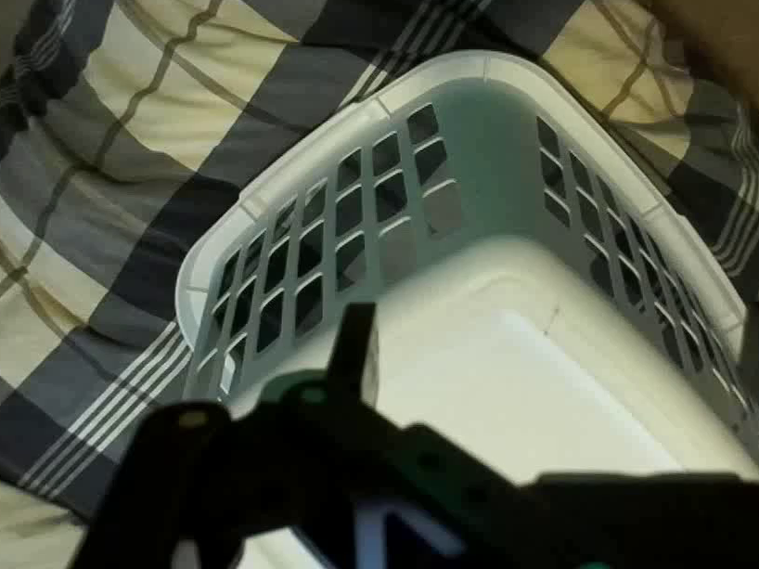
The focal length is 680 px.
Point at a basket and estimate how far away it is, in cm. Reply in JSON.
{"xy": [462, 208], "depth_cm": 38.7}
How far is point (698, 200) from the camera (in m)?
0.61
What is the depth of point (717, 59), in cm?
129.4
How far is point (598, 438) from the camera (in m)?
0.38
